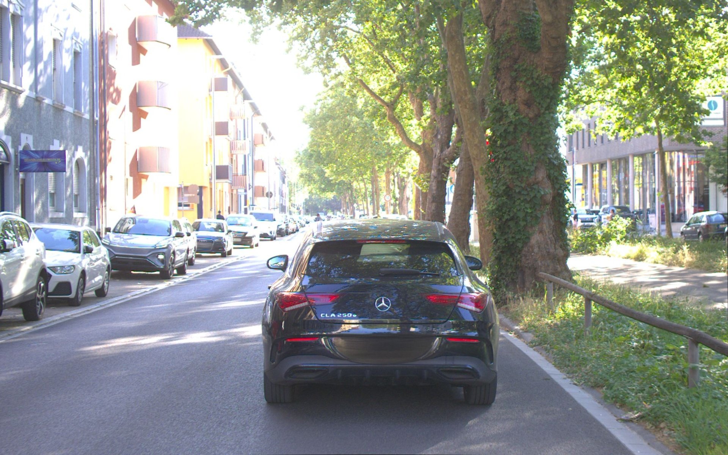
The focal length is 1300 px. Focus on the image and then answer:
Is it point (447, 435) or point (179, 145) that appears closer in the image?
point (447, 435)

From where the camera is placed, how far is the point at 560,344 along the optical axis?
14244 millimetres

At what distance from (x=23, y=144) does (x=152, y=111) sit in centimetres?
2065

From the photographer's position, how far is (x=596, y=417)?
9722 mm

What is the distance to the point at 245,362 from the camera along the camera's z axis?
13.0 m

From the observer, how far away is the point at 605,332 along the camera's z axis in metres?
14.0

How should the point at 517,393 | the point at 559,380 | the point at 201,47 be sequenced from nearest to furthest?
the point at 517,393, the point at 559,380, the point at 201,47

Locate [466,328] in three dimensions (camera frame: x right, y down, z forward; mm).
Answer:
(712, 711, 8776)

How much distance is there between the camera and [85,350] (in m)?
14.7

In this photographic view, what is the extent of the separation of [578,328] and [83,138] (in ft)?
99.0

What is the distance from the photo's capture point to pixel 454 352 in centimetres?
873

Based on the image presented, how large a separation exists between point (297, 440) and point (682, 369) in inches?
146

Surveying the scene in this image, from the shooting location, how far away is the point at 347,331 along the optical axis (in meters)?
8.79

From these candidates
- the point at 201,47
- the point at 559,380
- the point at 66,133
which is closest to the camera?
the point at 559,380

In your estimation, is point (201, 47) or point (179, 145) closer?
point (179, 145)

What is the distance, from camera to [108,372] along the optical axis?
1259 centimetres

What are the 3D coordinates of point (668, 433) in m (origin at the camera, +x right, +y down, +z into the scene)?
(2.12, 1.44, 8.99)

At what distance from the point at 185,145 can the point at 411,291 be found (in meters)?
57.7

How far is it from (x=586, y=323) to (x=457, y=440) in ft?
21.1

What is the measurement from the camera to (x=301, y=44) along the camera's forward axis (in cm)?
6078

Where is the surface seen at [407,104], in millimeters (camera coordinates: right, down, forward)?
(2035, -5257, 57839)

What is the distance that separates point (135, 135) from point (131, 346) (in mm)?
37217

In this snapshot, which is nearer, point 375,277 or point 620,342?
point 375,277
